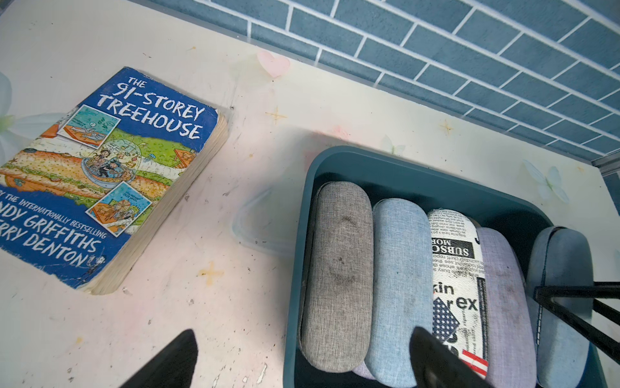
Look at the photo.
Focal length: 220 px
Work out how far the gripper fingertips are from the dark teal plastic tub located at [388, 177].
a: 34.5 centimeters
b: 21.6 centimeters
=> b
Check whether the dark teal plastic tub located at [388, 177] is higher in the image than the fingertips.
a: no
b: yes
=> b
